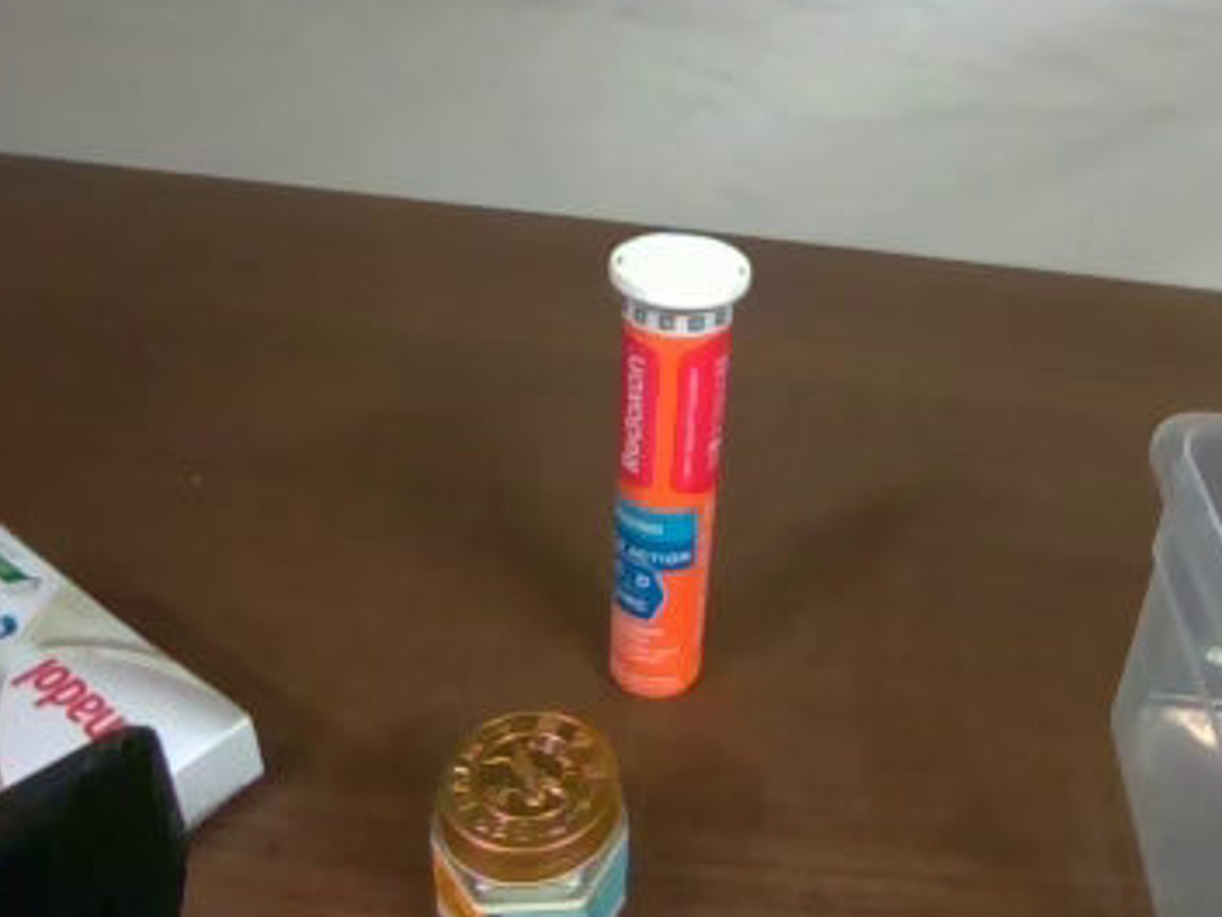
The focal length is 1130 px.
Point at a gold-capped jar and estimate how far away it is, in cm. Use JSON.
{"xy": [529, 814], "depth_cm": 23.6}
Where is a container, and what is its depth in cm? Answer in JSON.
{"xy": [675, 272], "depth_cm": 27.7}
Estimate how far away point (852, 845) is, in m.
0.296
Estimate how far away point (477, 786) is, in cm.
24.1
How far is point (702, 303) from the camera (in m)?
0.269
